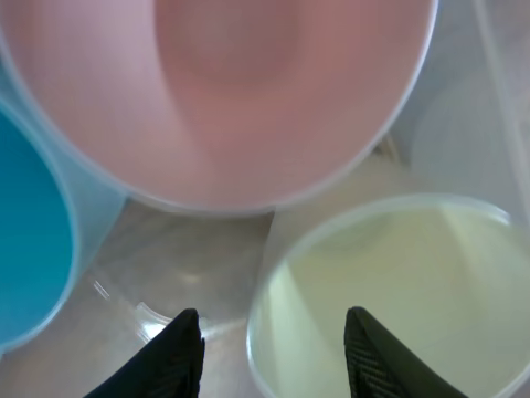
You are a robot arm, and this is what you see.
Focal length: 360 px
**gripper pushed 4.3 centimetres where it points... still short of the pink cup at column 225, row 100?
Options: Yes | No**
Yes

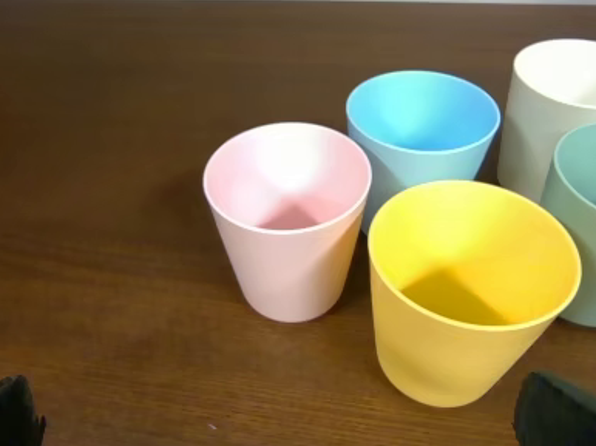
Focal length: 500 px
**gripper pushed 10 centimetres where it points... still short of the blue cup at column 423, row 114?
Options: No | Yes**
Yes

